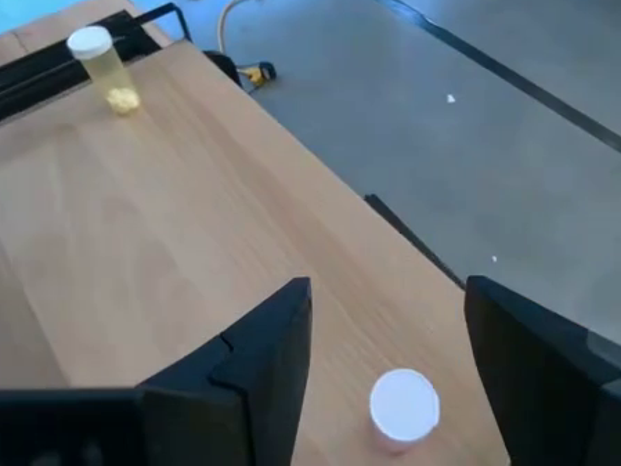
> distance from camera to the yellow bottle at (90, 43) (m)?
~0.299 m
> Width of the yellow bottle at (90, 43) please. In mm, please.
~24 mm
